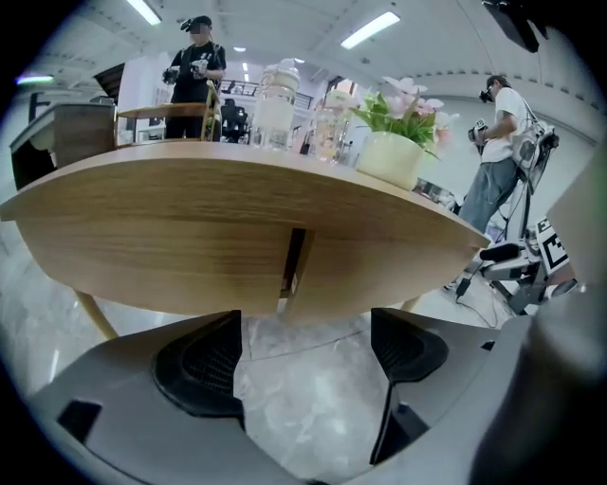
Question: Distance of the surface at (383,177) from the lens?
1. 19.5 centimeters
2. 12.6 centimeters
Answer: 1.

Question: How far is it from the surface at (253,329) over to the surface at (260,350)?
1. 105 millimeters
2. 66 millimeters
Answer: 2.

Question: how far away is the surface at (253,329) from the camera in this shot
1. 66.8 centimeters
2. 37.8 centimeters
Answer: 2.

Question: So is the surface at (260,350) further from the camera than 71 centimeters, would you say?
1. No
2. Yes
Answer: 1.

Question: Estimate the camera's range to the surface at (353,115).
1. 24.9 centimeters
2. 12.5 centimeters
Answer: 1.

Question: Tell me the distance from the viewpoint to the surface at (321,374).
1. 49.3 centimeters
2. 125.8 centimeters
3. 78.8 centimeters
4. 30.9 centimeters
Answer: 4.

